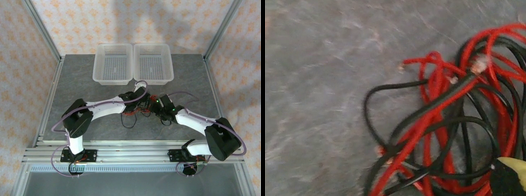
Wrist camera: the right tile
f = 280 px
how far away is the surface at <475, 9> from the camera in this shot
21.2 centimeters

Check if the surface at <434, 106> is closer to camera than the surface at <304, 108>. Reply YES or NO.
YES

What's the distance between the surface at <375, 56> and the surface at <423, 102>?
4.6 centimeters

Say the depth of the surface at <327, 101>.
18.6 centimeters

